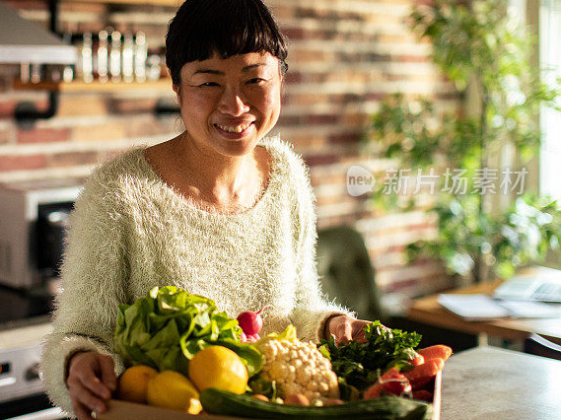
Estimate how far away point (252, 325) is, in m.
1.386
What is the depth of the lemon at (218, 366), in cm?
113.9
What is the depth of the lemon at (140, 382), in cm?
116.8
